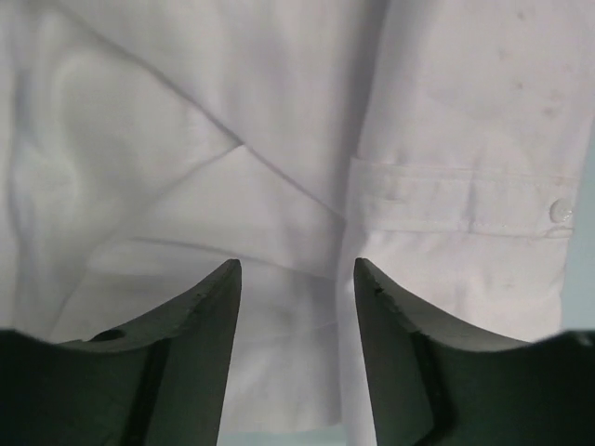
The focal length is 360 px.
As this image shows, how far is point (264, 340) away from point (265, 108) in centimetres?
11.4

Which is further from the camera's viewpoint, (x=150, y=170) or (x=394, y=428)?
(x=150, y=170)

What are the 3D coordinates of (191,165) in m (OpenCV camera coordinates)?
(-0.049, -0.025, 0.163)

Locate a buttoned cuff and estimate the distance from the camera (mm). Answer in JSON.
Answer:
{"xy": [446, 200], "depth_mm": 160}

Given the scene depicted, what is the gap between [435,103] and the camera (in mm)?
153

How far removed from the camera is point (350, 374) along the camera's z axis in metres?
0.19

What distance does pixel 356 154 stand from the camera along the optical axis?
166 mm

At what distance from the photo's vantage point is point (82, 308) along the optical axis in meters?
0.17

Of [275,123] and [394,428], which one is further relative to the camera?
[275,123]

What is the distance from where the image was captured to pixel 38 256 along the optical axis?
16.3cm

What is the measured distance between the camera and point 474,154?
0.16 meters

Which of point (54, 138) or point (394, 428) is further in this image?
point (54, 138)

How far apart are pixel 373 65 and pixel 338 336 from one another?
0.429 ft

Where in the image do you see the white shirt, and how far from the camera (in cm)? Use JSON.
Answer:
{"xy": [279, 157], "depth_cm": 16.4}

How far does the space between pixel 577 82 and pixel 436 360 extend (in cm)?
17.4

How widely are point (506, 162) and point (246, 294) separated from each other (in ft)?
0.45

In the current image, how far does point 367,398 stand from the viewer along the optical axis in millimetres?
186

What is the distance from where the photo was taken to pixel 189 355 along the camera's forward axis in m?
0.08

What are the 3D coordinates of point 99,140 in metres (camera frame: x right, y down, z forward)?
(-0.087, -0.034, 0.156)
